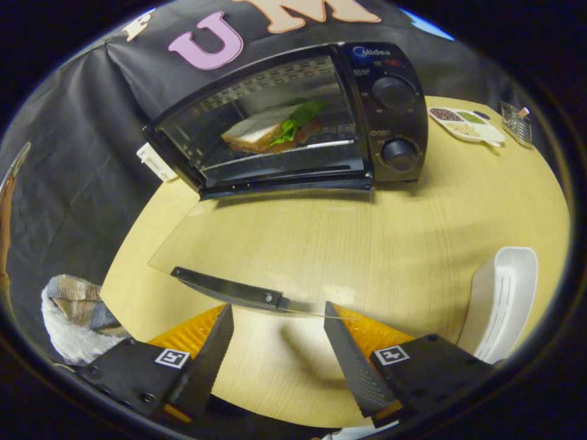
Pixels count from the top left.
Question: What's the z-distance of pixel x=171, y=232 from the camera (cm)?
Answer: 33.5 cm from the camera.

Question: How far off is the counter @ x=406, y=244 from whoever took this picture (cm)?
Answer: 18.0 cm from the camera.

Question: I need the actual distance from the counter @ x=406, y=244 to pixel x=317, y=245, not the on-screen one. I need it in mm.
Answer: Roughly 96 mm in a straight line.

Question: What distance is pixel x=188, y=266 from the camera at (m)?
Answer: About 0.257 m from the camera.

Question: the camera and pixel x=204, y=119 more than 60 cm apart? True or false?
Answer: false

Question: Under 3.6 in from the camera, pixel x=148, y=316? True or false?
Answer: false

